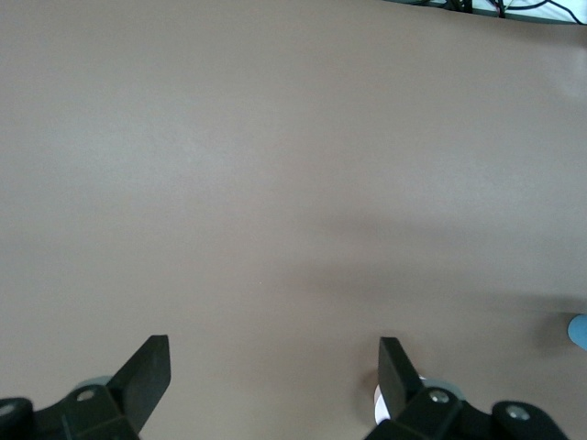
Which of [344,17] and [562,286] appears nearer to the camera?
[344,17]

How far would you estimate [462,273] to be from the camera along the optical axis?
605 mm

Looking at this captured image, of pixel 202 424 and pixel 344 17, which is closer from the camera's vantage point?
pixel 344 17

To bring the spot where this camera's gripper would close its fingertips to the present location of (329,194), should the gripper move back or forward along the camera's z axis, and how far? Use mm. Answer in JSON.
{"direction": "forward", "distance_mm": 417}

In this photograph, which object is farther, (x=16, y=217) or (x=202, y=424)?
(x=202, y=424)

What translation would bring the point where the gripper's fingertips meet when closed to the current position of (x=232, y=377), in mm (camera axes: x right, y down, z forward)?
(-98, 198, 436)

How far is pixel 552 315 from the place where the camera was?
2.037ft

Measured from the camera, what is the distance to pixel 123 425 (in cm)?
8.5

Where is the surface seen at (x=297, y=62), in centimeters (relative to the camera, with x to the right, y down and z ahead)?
(0.2, -25.5, 55.9)

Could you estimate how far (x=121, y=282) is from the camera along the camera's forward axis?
0.576 m

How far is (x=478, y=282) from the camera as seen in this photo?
0.608 meters

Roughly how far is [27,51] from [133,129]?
0.191 m

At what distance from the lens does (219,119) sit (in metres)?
0.561

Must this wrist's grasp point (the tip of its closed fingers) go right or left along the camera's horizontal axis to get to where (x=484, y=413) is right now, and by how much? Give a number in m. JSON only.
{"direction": "right", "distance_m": 0.067}

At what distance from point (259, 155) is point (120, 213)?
0.240 metres

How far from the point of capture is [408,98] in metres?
0.573

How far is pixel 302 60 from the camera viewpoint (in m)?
0.559

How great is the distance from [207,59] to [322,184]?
26.6 cm

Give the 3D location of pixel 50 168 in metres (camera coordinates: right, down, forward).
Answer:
(-0.386, -0.088, 0.554)

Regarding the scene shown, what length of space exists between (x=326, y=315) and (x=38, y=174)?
0.516m

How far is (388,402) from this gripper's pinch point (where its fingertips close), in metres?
0.054

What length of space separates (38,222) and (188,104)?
11.97 inches

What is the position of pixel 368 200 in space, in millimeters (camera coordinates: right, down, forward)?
(118, -39, 585)

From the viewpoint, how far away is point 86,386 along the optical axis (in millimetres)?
109

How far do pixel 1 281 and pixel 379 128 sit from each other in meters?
0.656
